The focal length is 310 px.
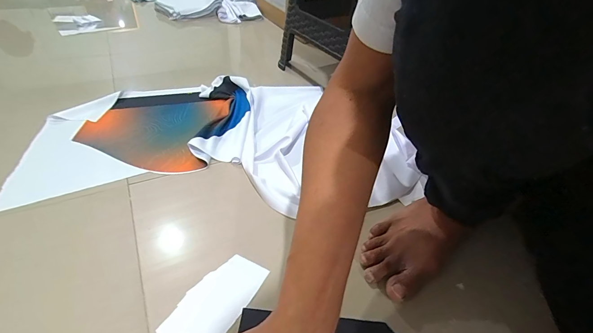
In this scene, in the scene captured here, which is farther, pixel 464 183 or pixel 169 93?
pixel 169 93

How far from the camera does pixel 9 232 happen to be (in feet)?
1.431

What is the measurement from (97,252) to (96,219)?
50mm

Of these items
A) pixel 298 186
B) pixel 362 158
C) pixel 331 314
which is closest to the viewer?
pixel 331 314

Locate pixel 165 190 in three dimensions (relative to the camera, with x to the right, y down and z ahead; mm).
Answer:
(-220, 41, 519)

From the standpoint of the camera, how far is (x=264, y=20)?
1.220 m

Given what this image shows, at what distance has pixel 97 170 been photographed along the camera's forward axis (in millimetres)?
538

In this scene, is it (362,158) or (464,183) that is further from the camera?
(464,183)

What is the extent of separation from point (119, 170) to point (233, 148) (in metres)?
0.203

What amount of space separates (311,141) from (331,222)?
8.8cm

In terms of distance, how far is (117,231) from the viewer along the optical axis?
0.471 m

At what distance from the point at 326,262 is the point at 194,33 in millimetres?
1276

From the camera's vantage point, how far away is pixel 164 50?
1.399m

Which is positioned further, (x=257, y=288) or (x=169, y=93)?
(x=169, y=93)

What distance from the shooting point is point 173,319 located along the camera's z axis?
36.3 cm

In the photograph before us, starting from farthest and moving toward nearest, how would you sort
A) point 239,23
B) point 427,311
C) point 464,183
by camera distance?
1. point 239,23
2. point 427,311
3. point 464,183

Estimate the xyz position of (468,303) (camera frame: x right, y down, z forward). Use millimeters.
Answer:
(224, 179, 403)

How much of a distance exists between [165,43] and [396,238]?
50.49 inches

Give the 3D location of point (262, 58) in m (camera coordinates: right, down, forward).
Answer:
(-0.137, -0.432, 1.232)

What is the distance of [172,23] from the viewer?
3.843ft

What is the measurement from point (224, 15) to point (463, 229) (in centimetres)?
113.9

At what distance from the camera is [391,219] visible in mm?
467

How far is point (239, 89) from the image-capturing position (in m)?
0.731
